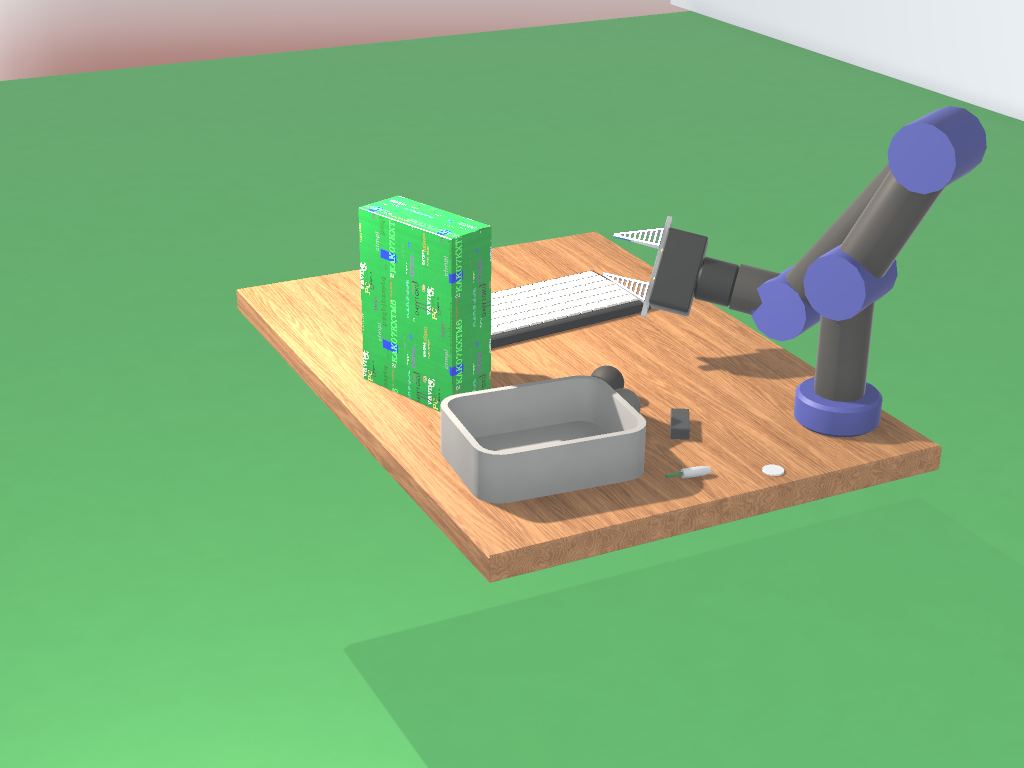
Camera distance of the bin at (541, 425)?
About 1.81 meters.

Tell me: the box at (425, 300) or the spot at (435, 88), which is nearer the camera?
The box at (425, 300).

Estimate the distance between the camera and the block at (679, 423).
About 1.80 meters.

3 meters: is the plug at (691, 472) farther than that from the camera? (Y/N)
N.

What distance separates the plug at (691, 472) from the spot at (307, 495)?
About 1.51 meters.

